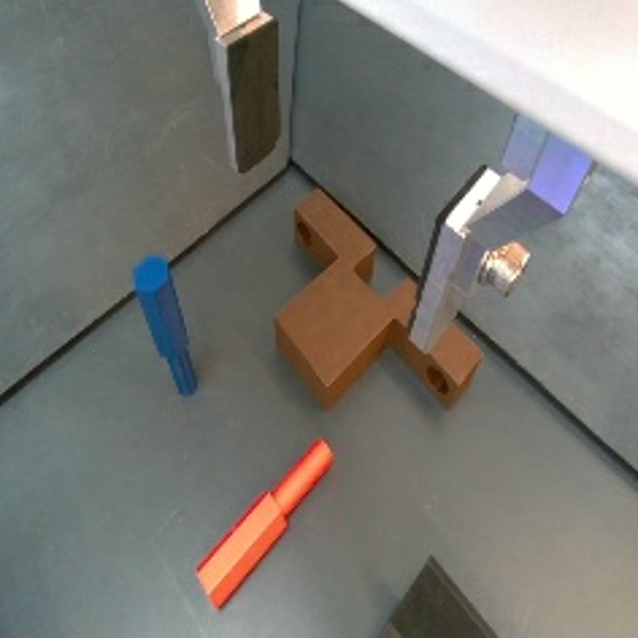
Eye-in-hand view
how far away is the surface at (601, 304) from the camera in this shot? approx. 30.8 cm
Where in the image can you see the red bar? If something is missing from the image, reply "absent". (266, 525)
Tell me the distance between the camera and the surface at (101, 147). approx. 33.5 cm
